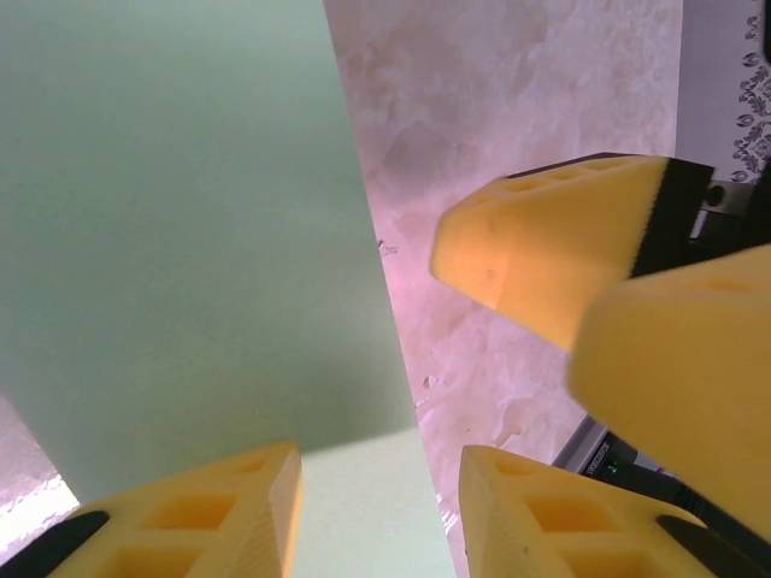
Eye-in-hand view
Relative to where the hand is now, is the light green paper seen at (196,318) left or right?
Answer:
The light green paper seen at (196,318)? left.
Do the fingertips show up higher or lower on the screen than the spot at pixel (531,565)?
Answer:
The fingertips are higher in the photo.
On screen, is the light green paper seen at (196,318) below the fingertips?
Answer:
No.
